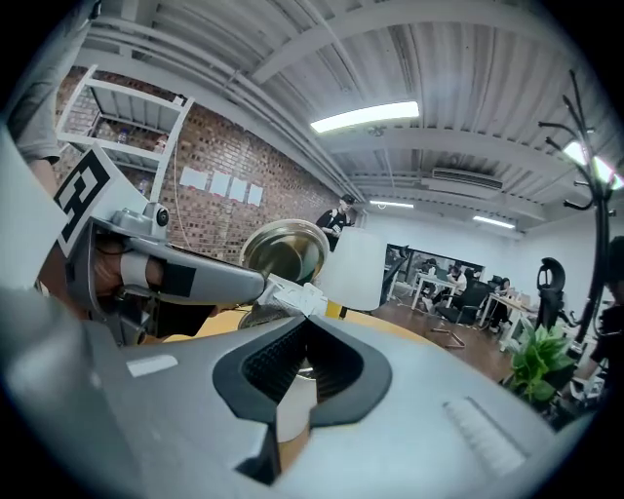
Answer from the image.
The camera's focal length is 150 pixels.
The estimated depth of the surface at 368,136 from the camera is 2.0 meters.
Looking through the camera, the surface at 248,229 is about 2.2 meters away.
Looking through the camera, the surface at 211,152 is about 1.5 meters away.
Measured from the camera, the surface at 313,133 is 2.3 meters away.
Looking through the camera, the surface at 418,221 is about 4.1 meters away.
